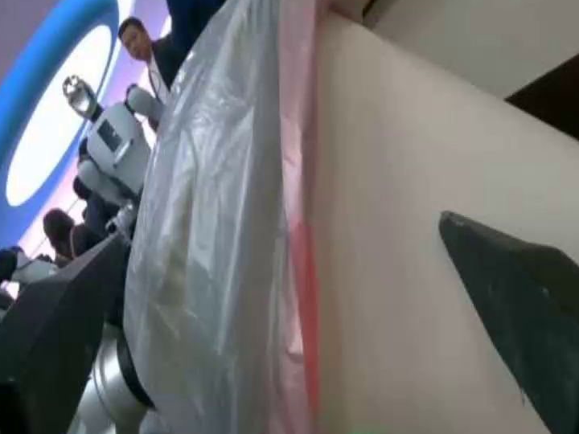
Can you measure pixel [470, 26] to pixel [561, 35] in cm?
7.3
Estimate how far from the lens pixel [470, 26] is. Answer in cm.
39.5
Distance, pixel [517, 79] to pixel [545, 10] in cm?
6.1
